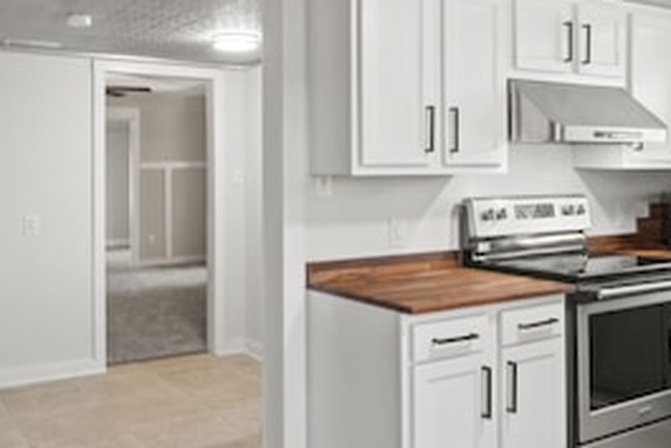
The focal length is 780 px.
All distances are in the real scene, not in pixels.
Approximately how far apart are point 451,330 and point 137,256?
861cm

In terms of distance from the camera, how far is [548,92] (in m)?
3.48

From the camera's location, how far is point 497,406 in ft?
9.73

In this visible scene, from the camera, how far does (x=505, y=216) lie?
3.83 m

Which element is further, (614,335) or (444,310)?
(614,335)

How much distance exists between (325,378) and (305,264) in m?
0.47

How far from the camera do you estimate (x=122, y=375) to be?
18.0 feet

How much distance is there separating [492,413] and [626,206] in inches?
84.7

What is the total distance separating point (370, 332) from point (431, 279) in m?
0.54

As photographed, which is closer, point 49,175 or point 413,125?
point 413,125

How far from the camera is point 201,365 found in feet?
18.8

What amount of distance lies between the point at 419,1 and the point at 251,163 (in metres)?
3.03

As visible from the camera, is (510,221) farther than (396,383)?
Yes

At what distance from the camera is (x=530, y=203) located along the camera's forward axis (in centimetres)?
394

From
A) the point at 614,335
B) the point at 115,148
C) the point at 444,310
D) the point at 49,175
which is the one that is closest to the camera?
the point at 444,310

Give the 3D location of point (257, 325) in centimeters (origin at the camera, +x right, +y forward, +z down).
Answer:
(-59, 603, 75)

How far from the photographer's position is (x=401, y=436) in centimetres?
276

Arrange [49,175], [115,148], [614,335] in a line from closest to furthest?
[614,335] → [49,175] → [115,148]

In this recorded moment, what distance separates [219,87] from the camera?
5873mm

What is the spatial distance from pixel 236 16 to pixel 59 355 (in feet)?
9.03

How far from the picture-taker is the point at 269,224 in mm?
3290

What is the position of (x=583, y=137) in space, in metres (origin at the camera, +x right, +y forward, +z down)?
(1.11, 3.41, -0.39)

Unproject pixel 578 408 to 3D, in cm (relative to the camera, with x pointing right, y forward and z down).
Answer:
(97, 314, 72)
